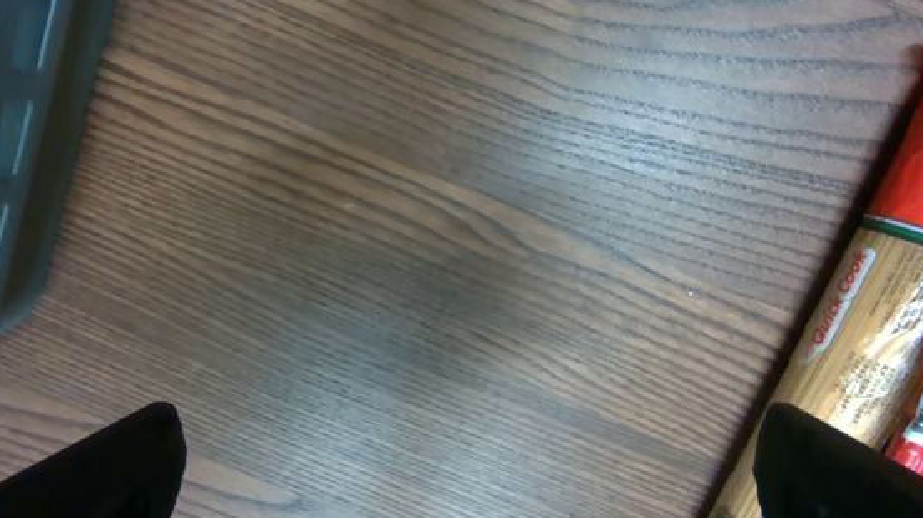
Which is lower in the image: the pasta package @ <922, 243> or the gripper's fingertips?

the gripper's fingertips

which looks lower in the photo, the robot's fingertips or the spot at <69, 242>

the robot's fingertips

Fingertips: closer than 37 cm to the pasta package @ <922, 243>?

yes

